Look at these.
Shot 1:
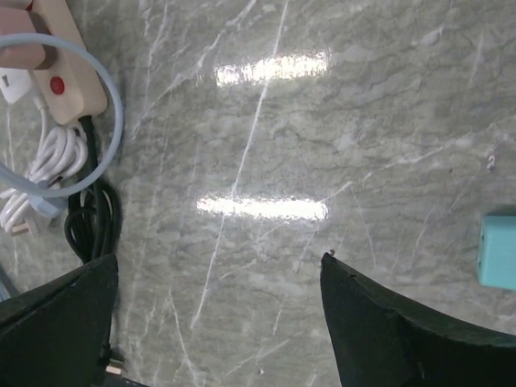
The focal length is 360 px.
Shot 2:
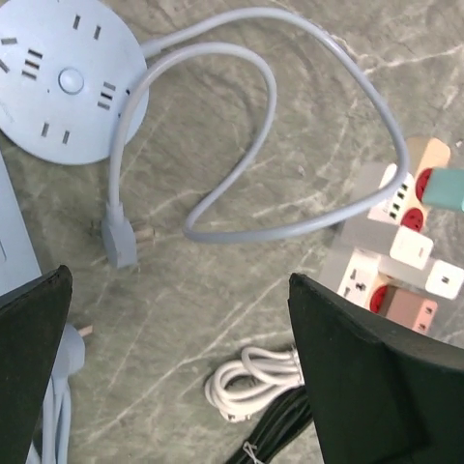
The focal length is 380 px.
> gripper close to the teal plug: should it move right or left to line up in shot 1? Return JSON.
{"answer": "right"}
